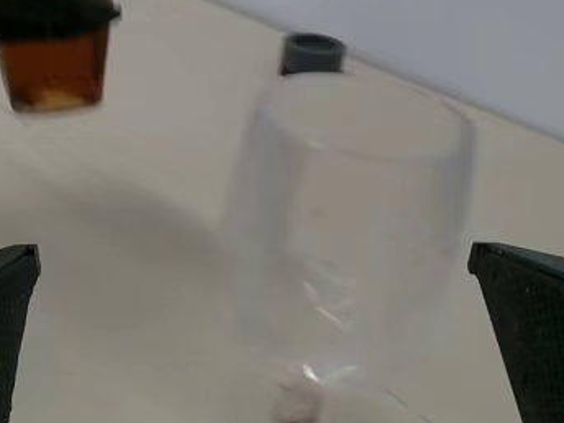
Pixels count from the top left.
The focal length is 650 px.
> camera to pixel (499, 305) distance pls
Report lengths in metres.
about 0.101 m
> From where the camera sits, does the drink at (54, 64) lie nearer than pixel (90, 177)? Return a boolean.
true
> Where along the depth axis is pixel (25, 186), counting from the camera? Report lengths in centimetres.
about 42.6 cm
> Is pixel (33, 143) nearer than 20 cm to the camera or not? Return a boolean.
false
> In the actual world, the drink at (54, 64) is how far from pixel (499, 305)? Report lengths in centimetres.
about 24.7 cm
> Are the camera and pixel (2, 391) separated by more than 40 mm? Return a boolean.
true
